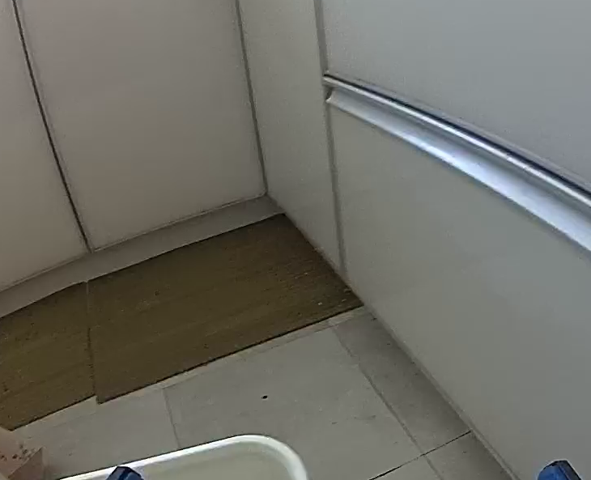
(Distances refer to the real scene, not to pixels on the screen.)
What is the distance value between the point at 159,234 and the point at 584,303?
0.916 meters

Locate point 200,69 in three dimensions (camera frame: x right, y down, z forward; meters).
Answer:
(-0.187, -0.338, 0.928)

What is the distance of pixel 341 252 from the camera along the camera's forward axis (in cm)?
76.3

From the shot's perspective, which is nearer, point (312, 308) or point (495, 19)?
point (495, 19)

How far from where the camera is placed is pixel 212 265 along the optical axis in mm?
1031

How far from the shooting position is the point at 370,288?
69.1 centimetres

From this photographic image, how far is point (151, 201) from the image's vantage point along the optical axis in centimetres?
101.3

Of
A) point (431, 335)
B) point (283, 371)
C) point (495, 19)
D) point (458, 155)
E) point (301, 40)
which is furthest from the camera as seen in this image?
point (283, 371)

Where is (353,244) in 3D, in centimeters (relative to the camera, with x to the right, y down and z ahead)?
(8.1, 0.5, 70.5)

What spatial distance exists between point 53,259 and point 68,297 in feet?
0.328

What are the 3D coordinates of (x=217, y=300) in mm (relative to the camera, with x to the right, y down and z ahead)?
(-147, 111, 927)

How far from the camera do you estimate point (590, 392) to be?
30.9 cm

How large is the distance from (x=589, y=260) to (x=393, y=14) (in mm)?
286

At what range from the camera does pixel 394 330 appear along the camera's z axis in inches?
25.73

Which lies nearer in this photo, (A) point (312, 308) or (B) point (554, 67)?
(B) point (554, 67)

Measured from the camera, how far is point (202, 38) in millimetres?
900

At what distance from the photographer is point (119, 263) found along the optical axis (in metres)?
1.062

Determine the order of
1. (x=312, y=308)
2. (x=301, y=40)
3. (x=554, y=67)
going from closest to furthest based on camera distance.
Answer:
(x=554, y=67) < (x=301, y=40) < (x=312, y=308)

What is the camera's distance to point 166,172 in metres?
0.997

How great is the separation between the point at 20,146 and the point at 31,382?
44.3 centimetres

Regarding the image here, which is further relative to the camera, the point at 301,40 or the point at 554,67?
the point at 301,40

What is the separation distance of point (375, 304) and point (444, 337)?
181mm

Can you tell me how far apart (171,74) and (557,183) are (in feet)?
2.587
